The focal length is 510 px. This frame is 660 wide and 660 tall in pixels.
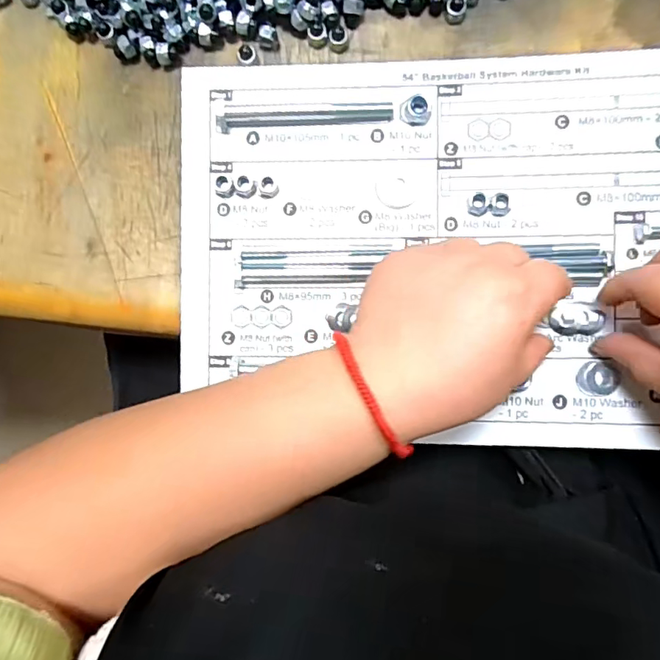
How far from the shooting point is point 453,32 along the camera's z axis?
1.076 ft

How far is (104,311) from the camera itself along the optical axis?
1.120ft

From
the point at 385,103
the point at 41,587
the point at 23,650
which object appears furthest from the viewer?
the point at 385,103

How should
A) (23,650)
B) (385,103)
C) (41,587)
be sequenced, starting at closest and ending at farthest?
(23,650), (41,587), (385,103)

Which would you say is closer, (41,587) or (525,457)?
(41,587)

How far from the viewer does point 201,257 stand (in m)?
0.330

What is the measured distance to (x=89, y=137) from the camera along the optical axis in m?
0.346

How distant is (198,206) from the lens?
1.084ft

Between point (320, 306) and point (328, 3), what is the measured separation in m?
0.190

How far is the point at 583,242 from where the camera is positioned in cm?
31.4

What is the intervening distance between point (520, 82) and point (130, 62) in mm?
254

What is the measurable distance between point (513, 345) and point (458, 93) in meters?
0.183

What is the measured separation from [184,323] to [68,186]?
0.124 meters

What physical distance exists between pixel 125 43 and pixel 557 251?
30.5cm

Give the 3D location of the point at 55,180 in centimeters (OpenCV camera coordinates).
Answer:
(-18.4, -10.0, 34.4)

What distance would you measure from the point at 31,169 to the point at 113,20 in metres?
0.112

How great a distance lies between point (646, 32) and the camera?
12.59 inches

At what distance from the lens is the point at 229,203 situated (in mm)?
329

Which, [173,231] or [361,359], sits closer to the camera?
[361,359]

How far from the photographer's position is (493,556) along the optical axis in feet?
0.633

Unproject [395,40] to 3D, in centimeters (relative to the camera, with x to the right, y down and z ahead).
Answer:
(4.2, -18.7, 33.0)

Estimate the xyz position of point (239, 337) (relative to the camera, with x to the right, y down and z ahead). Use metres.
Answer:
(-0.059, 0.005, 0.330)

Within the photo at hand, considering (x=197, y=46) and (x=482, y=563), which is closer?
(x=482, y=563)
